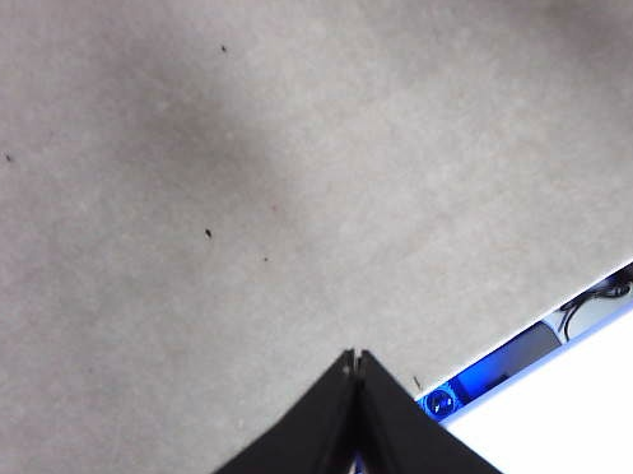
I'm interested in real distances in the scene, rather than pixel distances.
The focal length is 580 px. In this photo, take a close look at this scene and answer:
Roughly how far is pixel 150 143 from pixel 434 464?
1.069 feet

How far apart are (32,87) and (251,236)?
16.2 centimetres

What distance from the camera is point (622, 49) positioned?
0.410 metres

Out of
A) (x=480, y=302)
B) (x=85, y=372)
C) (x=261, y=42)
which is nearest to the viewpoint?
(x=85, y=372)

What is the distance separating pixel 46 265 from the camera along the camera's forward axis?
35.0 cm

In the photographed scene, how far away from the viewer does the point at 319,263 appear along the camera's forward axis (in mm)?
363

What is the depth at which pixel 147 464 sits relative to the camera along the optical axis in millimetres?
332

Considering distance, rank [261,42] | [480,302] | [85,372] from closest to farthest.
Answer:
[85,372]
[480,302]
[261,42]

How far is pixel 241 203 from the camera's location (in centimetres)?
36.7

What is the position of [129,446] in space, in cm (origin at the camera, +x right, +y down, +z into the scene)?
(-10.5, 11.9, 33.3)

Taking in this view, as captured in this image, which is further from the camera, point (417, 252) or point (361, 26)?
point (361, 26)

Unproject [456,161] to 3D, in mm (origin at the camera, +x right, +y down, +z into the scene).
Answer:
(94, -51, 384)

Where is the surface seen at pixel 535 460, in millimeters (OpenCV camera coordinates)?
(138, 142, 355)

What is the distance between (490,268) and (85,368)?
9.96 inches

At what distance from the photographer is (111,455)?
1.086ft

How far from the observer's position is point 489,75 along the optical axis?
0.398 m

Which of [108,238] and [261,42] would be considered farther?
[261,42]

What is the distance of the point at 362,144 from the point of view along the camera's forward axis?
0.381 meters

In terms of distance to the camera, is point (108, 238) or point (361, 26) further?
point (361, 26)

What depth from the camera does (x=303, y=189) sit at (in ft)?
1.219

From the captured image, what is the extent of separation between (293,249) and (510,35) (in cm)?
21.7

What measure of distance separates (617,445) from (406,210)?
0.672 ft

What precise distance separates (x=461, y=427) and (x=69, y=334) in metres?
0.241
